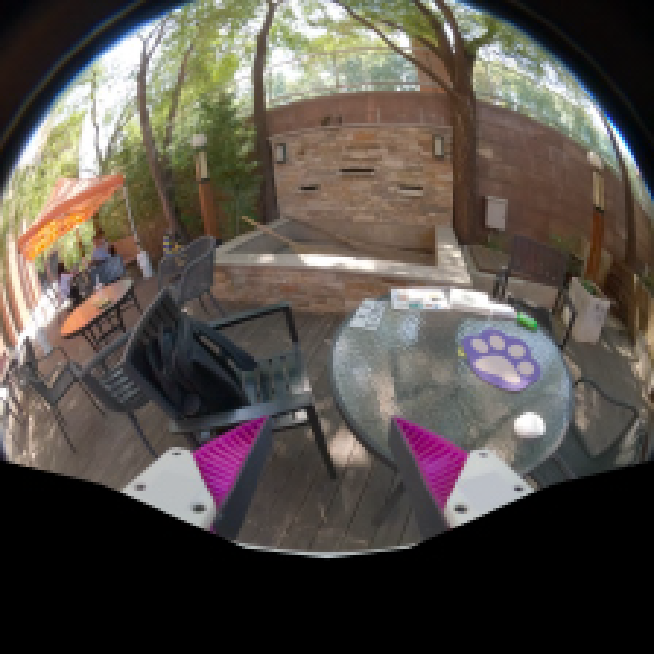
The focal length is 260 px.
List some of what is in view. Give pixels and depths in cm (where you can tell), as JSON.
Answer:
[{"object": "orange umbrella", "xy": [74, 205]}, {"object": "round glass table", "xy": [410, 366]}, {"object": "brick wall", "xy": [366, 176], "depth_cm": 302.9}]

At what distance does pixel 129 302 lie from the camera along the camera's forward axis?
283.1cm

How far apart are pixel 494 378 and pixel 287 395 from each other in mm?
757

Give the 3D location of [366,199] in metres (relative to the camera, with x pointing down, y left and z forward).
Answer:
(-1.759, -0.544, 3.231)

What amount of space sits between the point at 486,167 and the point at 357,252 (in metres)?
2.304

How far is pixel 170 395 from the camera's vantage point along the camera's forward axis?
2.182 feet

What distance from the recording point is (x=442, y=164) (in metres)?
2.557

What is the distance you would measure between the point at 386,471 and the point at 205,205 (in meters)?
3.629

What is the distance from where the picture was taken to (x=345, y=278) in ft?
6.391

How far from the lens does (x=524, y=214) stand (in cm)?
255.9

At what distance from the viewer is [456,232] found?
9.609 feet

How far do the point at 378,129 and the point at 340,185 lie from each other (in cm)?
101.4

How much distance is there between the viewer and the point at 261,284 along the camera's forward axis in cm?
230.8

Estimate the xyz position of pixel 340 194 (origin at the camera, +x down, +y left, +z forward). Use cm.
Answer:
(-188.9, -18.3, 331.4)

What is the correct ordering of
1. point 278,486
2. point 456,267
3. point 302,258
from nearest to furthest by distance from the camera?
point 278,486 < point 456,267 < point 302,258

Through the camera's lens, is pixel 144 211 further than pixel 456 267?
Yes

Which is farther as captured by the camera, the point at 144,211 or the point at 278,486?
the point at 144,211

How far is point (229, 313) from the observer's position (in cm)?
241.9
